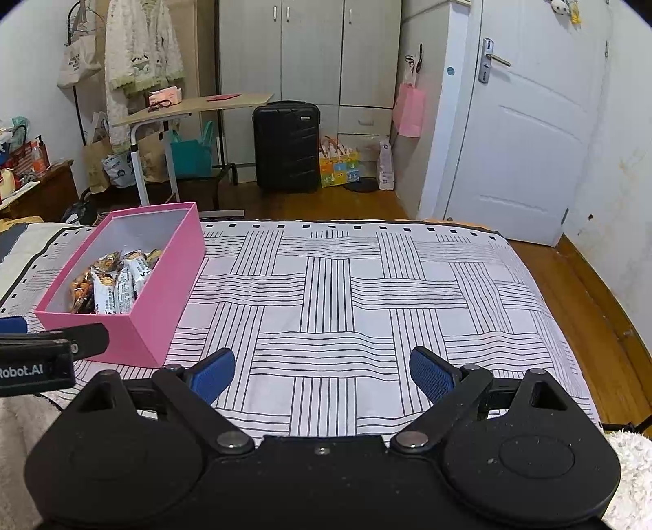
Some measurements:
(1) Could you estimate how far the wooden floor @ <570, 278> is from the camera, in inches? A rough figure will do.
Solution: That's 52 inches.
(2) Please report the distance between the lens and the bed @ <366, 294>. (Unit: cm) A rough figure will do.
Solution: Approximately 49 centimetres.
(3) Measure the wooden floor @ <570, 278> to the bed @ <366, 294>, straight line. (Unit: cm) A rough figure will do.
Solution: I'd say 154 centimetres.
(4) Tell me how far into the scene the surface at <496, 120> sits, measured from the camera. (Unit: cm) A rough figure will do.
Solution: It's 119 centimetres away.
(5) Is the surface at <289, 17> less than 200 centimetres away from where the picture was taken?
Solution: yes
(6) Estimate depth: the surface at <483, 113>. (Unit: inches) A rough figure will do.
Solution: Close to 47 inches.
